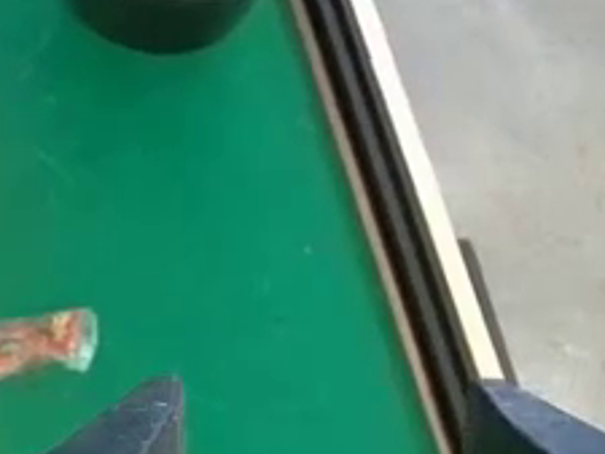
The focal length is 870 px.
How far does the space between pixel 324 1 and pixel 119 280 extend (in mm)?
194

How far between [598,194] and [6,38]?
1.257 m

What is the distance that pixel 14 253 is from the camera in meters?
0.417

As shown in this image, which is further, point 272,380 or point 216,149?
point 216,149

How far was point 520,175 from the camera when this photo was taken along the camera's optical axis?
149.5 centimetres

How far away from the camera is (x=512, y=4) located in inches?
63.61

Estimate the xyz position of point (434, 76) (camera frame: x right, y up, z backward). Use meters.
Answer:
(0.222, 0.254, -1.516)

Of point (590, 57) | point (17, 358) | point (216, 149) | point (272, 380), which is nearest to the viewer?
point (17, 358)

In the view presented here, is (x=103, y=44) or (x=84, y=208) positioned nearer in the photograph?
(x=84, y=208)

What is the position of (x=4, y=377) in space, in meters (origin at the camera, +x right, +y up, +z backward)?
(-0.137, -0.069, -0.393)

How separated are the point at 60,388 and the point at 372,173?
0.195m

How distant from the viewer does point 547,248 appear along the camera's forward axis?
1462mm

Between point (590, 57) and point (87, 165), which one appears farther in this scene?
point (590, 57)

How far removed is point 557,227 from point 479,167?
0.163 m

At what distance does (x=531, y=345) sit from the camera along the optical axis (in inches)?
54.78

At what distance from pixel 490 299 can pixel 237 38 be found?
38.32 inches

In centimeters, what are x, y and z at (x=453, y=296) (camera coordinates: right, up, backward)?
(7.7, -3.6, -45.4)

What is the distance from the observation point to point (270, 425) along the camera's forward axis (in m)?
0.421

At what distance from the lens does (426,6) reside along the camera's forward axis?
5.124ft

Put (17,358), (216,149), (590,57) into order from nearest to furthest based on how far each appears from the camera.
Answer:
(17,358)
(216,149)
(590,57)

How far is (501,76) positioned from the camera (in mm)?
1555

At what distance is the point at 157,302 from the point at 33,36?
0.514 ft

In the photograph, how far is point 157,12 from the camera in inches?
16.40
